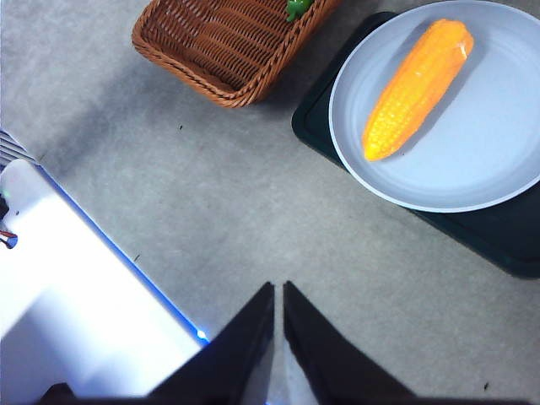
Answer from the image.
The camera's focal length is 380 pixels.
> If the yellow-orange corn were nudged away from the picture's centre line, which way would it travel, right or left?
right
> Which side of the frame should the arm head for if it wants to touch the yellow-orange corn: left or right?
right
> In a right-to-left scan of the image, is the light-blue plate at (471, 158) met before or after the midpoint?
before
